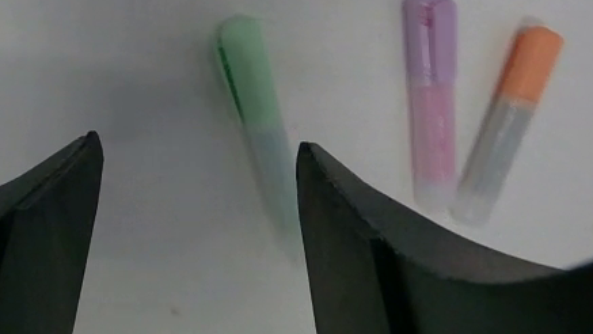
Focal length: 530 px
how long the mint-green pen cap located at column 242, row 54 in real life
Answer:
Taking its longest dimension, the mint-green pen cap located at column 242, row 54 measures about 0.051 metres.
How much distance separates the camera from the mint-green pen cap located at column 242, row 54?
Answer:
The mint-green pen cap located at column 242, row 54 appears at a camera distance of 0.225 metres.
